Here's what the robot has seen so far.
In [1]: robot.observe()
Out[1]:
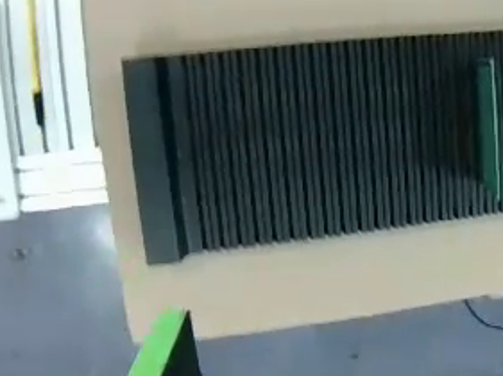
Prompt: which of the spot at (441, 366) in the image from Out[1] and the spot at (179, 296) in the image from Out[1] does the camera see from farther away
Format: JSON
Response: {"result": "spot at (441, 366) in the image from Out[1]"}

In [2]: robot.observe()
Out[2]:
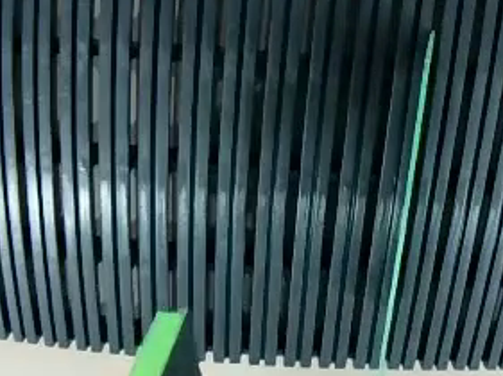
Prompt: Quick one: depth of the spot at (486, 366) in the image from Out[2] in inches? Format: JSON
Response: {"result_in": 10.9}

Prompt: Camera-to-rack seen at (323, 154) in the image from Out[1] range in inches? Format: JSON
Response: {"result_in": 22.2}

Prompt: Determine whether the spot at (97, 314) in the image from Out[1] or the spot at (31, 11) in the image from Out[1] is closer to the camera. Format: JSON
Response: {"result": "spot at (31, 11) in the image from Out[1]"}

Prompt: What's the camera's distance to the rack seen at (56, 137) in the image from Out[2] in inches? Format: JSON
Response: {"result_in": 9.8}

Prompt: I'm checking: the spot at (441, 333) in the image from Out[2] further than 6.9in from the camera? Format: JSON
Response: {"result": true}

